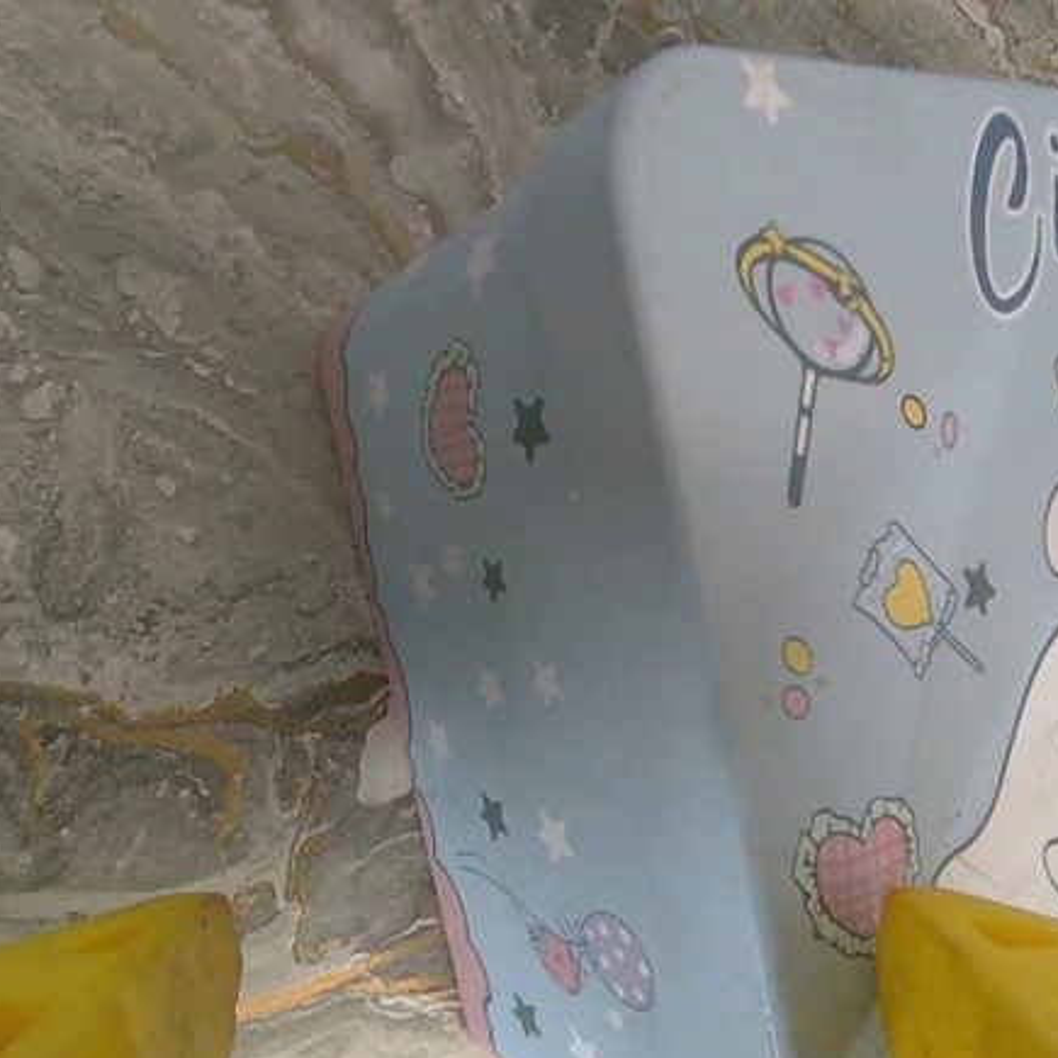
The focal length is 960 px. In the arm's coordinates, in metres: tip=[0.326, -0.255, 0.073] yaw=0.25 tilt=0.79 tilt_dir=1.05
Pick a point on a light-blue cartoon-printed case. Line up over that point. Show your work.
Light-blue cartoon-printed case: at (825, 456)
Spot straight below the gripper: (329, 852)
Offset right in the picture ≈ 0.017 m
Offset up in the picture ≈ 0.047 m
Picture right, in the arm's axes = (cos(yaw), sin(yaw)) = (cos(0.25), sin(0.25)) = (0.969, 0.247)
Picture up, in the arm's axes = (-sin(yaw), cos(yaw)) = (-0.247, 0.969)
Move = offset right * picture right + offset up * picture up = 0.017 * (0.969, 0.247) + 0.047 * (-0.247, 0.969) = (0.005, 0.050) m
Target = tip + move = (0.326, -0.255) + (0.005, 0.050) = (0.331, -0.205) m
Length of the move = sqrt(0.005^2 + 0.050^2) = 0.050 m
Lined up already (within 0.02 m)? 0.050 >= 0.02, so no
